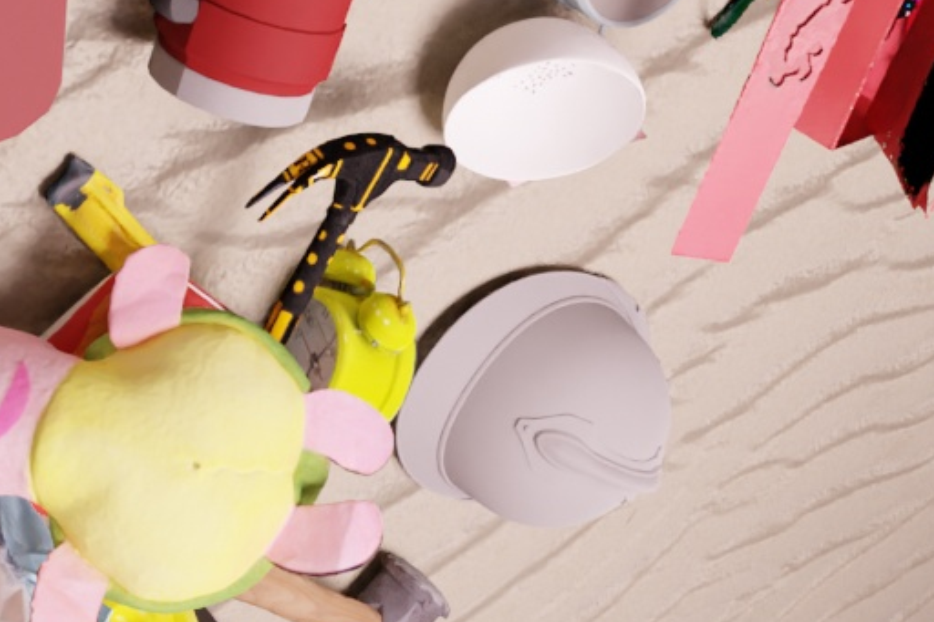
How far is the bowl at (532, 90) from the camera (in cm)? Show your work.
Edges: (443, 101), (646, 101)
Actual size ≈ 11.4 cm
Apparent size = 646 − 443 = 203 px
Focal length ≈ 1670 px
Distance from the camera = focal length × actual size / apparent size = 1670 × 11.4 / 203 = 93.8 cm
